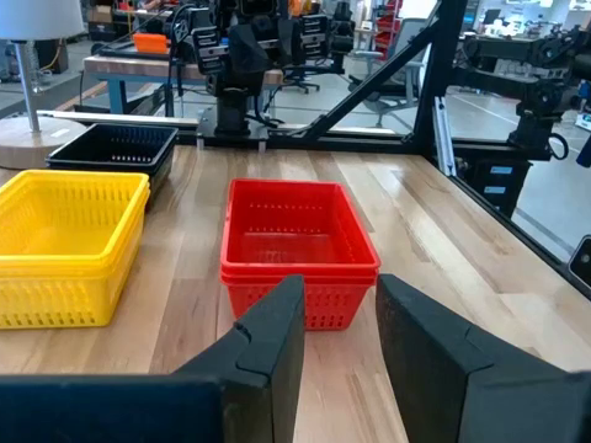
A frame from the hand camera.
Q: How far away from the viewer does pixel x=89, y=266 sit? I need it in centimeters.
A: 27.0cm
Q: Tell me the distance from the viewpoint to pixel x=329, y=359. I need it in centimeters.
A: 29.9cm
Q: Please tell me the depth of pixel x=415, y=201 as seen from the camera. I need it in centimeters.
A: 58.5cm
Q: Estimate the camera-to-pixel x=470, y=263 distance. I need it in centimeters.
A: 43.6cm
